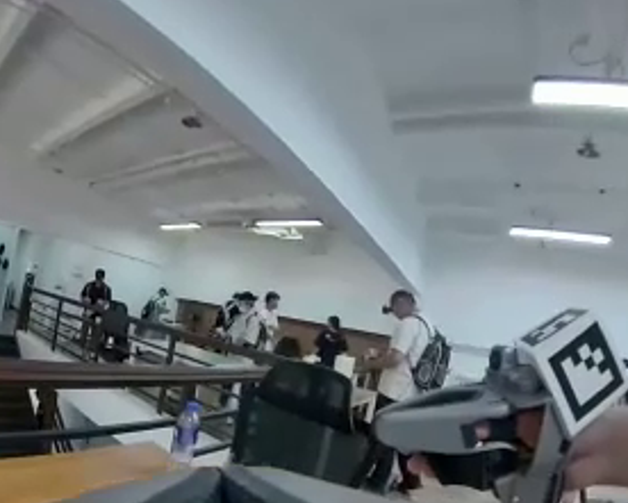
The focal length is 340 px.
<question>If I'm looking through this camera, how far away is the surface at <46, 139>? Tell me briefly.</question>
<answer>That's 4.44 m.</answer>
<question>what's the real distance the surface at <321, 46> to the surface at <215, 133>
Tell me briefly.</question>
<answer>Around 2.34 m, point to point.</answer>
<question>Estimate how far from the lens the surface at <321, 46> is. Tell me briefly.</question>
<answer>Approximately 2.28 m.</answer>
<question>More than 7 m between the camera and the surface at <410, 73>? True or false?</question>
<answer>False.</answer>
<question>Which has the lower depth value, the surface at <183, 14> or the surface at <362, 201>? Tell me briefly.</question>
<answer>The nearer one is the surface at <183, 14>.</answer>
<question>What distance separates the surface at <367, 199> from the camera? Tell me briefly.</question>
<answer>Looks like 3.06 m.</answer>
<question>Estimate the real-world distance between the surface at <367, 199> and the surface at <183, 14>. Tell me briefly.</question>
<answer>Somewhere around 2.17 m.</answer>
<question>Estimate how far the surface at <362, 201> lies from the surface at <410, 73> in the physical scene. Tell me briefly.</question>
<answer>That's roughly 1.37 m.</answer>
